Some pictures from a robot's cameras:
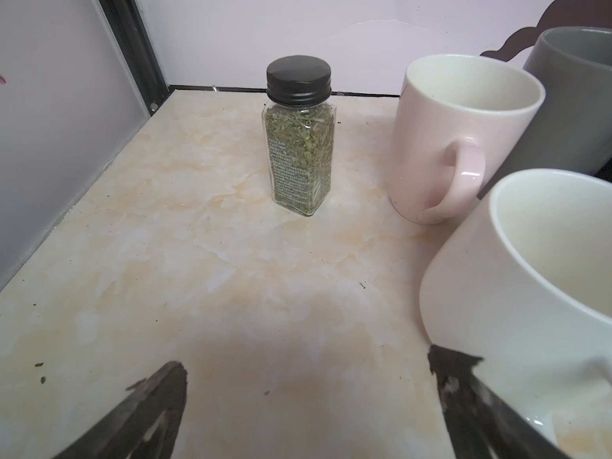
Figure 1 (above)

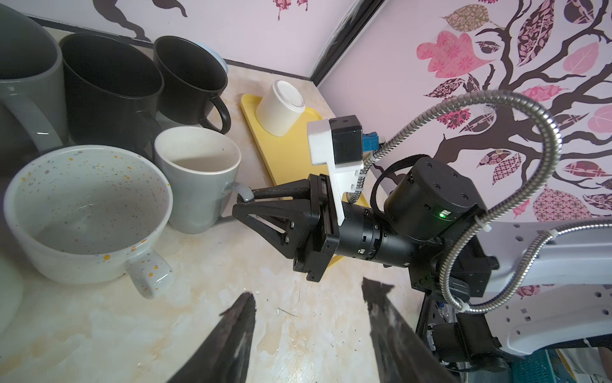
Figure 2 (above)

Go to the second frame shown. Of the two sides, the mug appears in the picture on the left.
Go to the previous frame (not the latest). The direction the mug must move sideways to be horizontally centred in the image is left.
